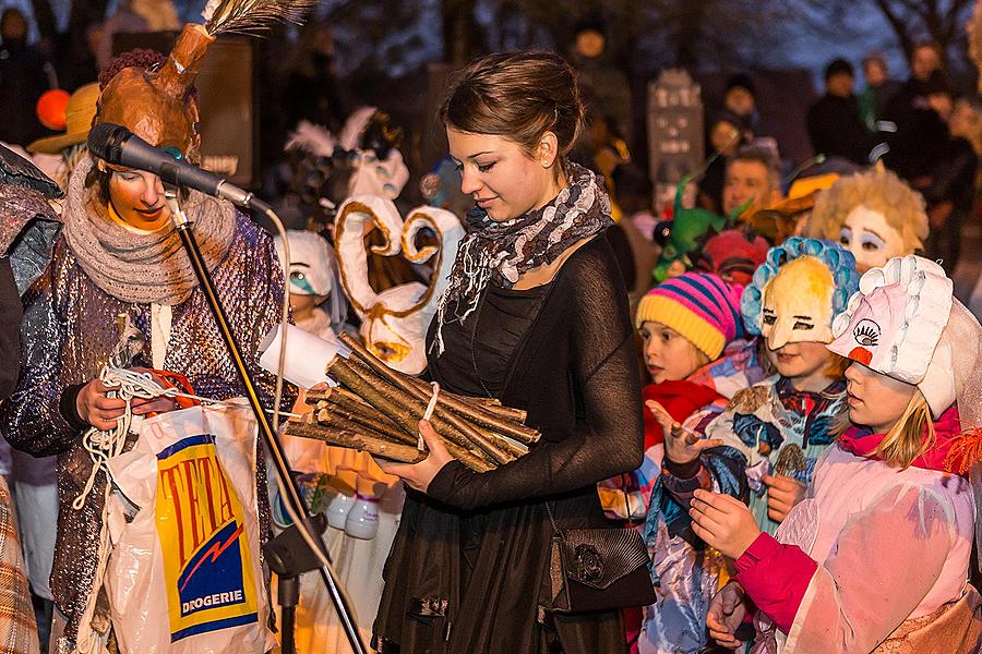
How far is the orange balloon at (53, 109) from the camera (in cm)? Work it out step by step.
Edges: (54, 88), (54, 131)
Real size across the view ≈ 19.0 cm
Size in the image = 131 - 88 = 43 px
Focal length ≈ 1420 px
Distance = focal length × real size / size in the image = 1420 × 19.0 / 43 = 627.4 cm
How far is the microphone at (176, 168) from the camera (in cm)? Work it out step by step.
Edges: (90, 140), (254, 197)
Real size across the view ≈ 33.1 cm
Size in the image = √((254 - 90)² + (197 - 140)²) = 174 px
Distance = focal length × real size / size in the image = 1420 × 33.1 / 174 = 270.1 cm
